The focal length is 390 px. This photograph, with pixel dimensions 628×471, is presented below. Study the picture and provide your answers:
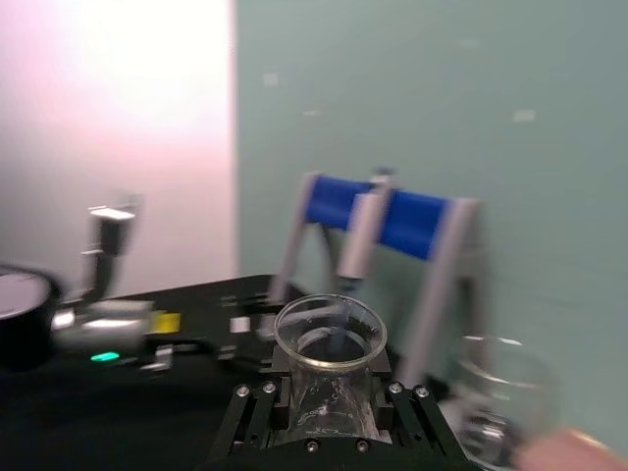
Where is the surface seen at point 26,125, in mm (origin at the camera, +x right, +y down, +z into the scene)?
(-630, -246, 848)

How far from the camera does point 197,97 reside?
3.266 feet

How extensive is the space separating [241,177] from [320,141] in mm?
395

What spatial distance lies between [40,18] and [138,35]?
0.190 metres

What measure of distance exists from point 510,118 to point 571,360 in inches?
10.49

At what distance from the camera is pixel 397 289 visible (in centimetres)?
60.7

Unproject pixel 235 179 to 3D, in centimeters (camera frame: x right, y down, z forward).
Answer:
(-21.7, -16.3, 111.0)

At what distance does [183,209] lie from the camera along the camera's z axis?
1.051 meters

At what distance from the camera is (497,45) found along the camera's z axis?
0.430 meters

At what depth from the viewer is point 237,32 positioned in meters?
0.994

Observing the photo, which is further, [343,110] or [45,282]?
[343,110]

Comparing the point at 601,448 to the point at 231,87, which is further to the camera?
the point at 231,87

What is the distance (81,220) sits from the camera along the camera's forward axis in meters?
0.942

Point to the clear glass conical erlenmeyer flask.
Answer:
(329,339)

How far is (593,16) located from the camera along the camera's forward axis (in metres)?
0.352

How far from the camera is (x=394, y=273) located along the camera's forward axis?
608 millimetres

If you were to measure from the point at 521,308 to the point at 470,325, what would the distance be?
0.060 m

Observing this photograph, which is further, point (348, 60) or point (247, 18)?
point (247, 18)
